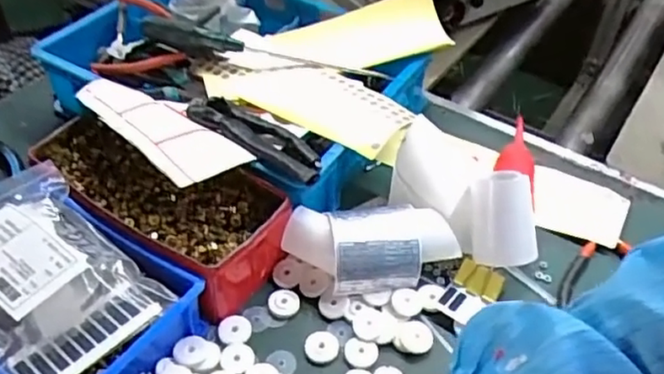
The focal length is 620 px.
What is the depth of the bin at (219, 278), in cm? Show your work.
Edges: (77, 117), (264, 283)
True size ≈ 23.4 cm
Size in the image = √((264 − 77)² + (283 − 117)²) = 250 px
Distance = focal length × true size / size in the image = 620 × 23.4 / 250 = 58.0 cm
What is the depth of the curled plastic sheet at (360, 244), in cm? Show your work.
Edges: (281, 249), (460, 247)
True size ≈ 16.0 cm
Size in the image = √((460 − 281)² + (249 − 247)²) = 179 px
Distance = focal length × true size / size in the image = 620 × 16.0 / 179 = 55.4 cm
